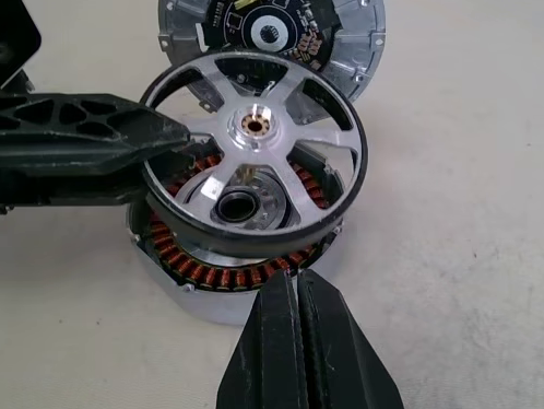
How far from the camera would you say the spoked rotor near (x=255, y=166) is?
Roughly 14.7 cm.
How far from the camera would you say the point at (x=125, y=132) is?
Roughly 13.4 cm.
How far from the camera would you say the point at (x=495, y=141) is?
Roughly 21.9 cm.
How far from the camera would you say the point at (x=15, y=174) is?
Roughly 13.9 cm.
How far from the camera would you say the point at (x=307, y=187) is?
Roughly 16.5 cm.
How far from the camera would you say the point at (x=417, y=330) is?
Roughly 16.2 cm.
